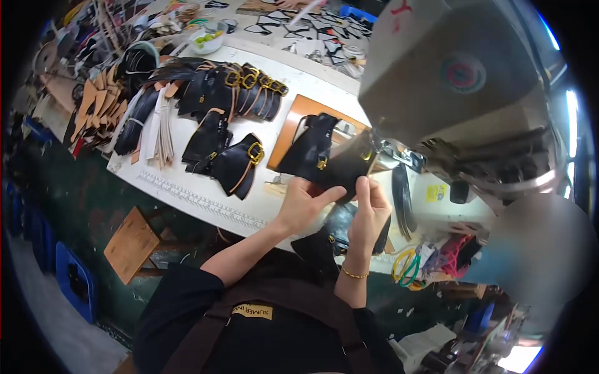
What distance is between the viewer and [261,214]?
0.389 meters

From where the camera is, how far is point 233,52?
45.4 centimetres

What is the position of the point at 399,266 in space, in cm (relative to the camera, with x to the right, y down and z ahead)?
(27.8, 22.5, 43.5)

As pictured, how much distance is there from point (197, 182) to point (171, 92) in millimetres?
234

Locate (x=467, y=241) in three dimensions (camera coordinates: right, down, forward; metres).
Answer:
(0.579, 0.194, 0.436)

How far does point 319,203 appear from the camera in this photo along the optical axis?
268mm

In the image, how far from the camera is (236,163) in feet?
1.218

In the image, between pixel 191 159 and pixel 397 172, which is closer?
pixel 191 159

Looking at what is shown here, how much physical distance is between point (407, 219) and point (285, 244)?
1.084 ft

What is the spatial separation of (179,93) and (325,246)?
50.9 cm

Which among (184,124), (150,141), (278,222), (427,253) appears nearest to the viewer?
(278,222)

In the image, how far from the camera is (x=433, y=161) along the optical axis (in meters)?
0.169

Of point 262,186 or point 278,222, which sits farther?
point 262,186

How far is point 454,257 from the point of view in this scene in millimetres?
400

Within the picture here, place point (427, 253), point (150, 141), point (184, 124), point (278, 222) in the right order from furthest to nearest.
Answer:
point (427, 253) > point (184, 124) > point (150, 141) > point (278, 222)

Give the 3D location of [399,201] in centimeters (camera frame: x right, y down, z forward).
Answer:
(26.8, 4.6, 45.3)

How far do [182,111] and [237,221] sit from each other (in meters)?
0.289

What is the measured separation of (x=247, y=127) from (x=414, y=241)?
54.6cm

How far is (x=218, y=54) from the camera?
1.446 ft

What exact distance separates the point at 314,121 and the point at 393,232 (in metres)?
0.355

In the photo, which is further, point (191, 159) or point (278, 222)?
point (191, 159)

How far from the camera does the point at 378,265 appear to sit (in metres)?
0.426

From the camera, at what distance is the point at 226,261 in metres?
0.289
